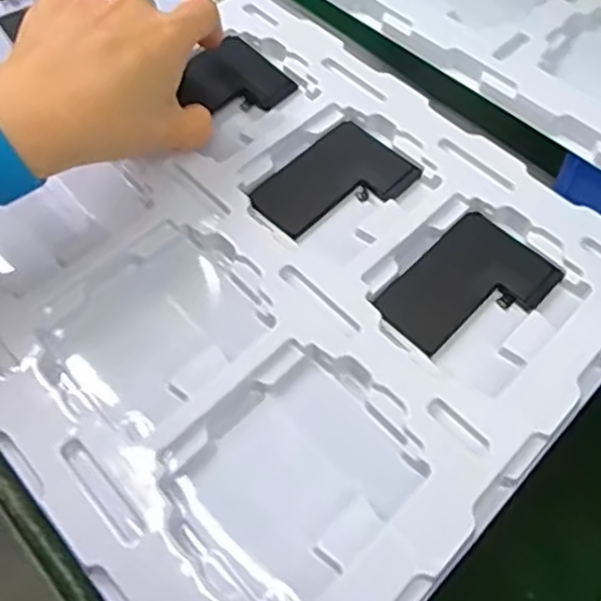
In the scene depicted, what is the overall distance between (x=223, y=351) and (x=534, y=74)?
227 millimetres

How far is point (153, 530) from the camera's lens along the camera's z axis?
280 mm

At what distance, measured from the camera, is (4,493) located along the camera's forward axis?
344 millimetres

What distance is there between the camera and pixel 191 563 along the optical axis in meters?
0.28

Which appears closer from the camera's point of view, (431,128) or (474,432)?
(474,432)

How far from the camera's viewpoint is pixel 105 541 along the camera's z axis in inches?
11.01

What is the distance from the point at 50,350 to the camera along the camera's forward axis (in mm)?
323

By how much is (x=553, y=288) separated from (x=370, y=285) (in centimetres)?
9.2

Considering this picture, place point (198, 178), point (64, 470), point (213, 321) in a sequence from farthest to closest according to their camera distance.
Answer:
point (198, 178), point (213, 321), point (64, 470)

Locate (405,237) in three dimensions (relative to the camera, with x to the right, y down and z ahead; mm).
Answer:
(53, -32, 346)

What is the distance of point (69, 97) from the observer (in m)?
0.29

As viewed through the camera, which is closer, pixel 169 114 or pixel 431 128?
pixel 169 114

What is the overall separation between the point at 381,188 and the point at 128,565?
21.4 cm

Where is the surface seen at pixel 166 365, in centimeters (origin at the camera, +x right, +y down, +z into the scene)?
(-5.9, 2.8, 31.8)

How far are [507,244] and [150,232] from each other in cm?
18.2

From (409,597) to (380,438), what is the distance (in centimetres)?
6.1

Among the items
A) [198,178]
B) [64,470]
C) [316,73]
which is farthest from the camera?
[316,73]

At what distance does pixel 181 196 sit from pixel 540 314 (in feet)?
0.62

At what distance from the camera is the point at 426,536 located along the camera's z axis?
0.28m

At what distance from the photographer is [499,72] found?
0.37 metres

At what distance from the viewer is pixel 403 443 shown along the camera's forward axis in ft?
0.99

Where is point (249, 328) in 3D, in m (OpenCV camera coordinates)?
(-0.023, 0.012, 0.323)
